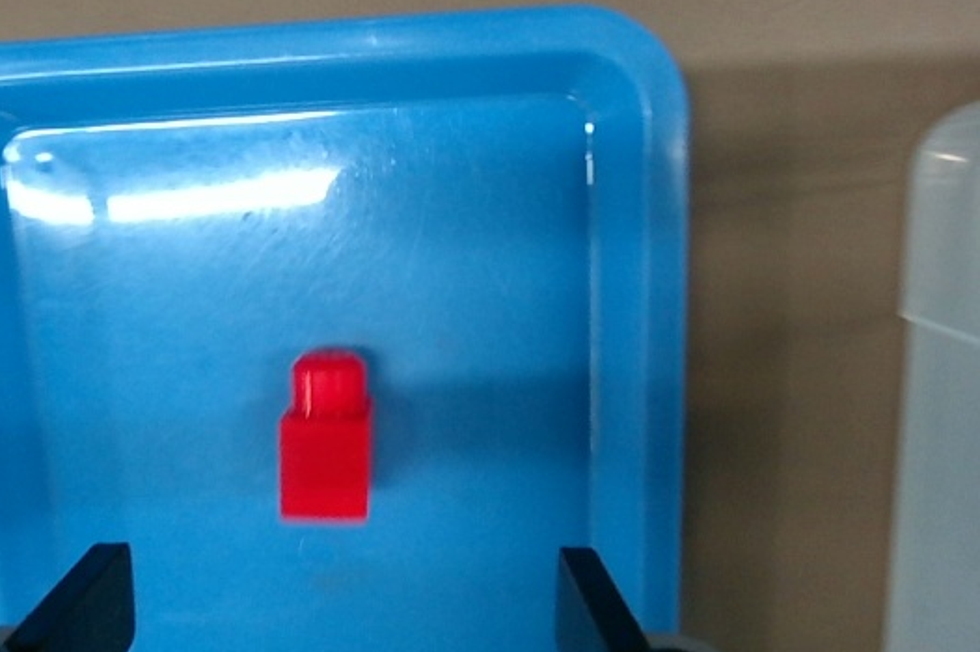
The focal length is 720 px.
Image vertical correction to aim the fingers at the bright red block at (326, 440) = Up
